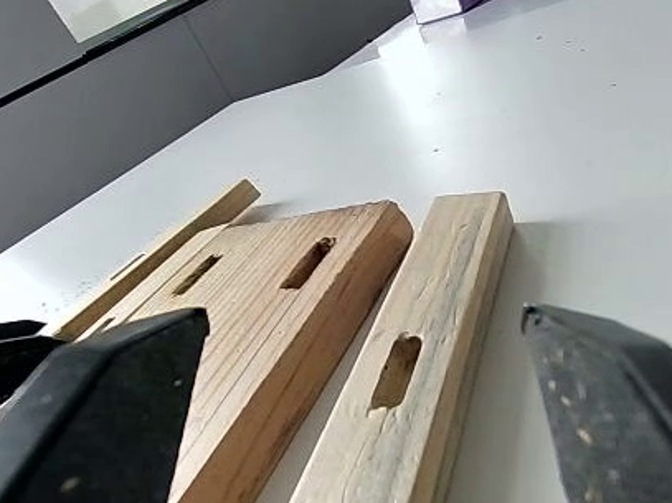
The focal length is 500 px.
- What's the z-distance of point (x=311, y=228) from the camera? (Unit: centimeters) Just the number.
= 26.1
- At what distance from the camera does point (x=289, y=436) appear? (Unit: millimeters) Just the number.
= 177
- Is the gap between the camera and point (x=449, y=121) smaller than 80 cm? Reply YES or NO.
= YES.
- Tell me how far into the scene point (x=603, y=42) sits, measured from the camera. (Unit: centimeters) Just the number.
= 35.3
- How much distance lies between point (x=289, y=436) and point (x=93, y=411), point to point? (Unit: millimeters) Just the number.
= 117
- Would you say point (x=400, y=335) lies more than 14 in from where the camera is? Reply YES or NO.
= NO.
